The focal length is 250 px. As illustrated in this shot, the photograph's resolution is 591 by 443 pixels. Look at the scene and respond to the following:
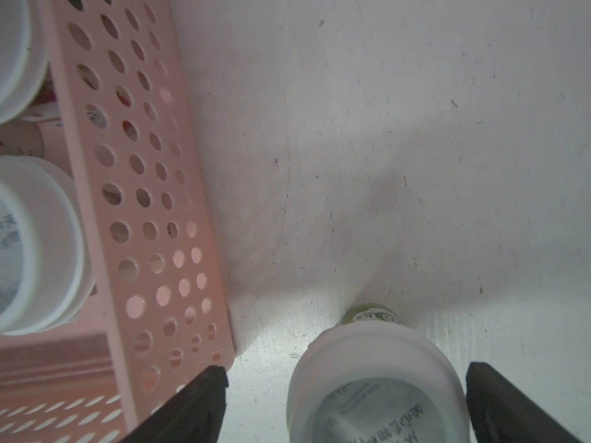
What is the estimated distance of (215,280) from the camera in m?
0.16

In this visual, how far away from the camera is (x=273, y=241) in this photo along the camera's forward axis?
16.6 centimetres

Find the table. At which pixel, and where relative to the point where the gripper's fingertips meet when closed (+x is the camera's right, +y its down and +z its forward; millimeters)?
(418, 153), offset (59, -94, 55)

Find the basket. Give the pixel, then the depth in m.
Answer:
(142, 230), 0.114 m

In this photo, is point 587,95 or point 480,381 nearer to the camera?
point 480,381

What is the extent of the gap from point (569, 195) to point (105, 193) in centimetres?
23.4

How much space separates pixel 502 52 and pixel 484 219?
0.09 metres

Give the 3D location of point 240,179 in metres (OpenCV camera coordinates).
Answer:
(-0.034, -0.025, 0.170)

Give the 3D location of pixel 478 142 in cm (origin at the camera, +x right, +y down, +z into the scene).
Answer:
(11.1, -4.5, 13.9)

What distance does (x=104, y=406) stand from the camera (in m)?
0.17

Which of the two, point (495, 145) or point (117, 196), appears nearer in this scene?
point (117, 196)

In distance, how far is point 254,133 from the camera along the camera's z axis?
0.552 ft

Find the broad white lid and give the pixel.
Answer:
(375, 368)

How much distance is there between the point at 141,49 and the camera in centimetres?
13.5

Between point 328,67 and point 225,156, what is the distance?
8.5 centimetres

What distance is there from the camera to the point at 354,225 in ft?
0.51

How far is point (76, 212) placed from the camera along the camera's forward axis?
11.3 cm

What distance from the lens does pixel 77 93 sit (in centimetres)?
9.7

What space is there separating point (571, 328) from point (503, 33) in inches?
6.74

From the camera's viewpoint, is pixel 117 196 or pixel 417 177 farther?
pixel 417 177
